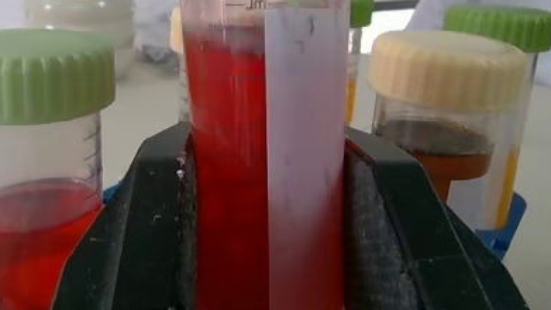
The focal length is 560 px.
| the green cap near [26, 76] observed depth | 107 mm |
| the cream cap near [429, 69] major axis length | 39 mm |
